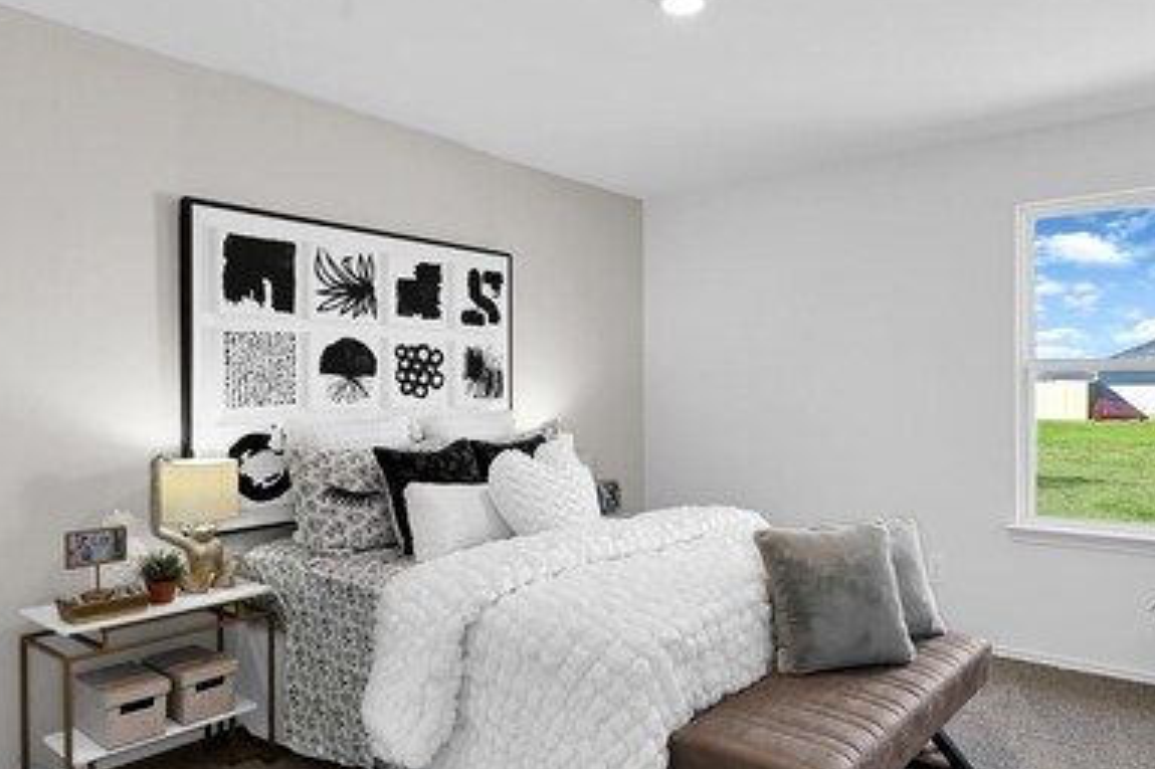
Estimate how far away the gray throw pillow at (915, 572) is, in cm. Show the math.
Edges: (895, 519), (929, 639)
True size ≈ 40.1 cm
Apparent size = √((929 - 895)² + (639 - 519)²) = 125 px
Focal length ≈ 850 px
Distance = focal length × true size / apparent size = 850 × 40.1 / 125 = 272.7 cm
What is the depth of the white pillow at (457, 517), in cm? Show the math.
Edges: (408, 523), (506, 524)
True size ≈ 35.6 cm
Apparent size = √((506 - 408)² + (524 - 523)²) = 98 px
Distance = focal length × true size / apparent size = 850 × 35.6 / 98 = 308.8 cm
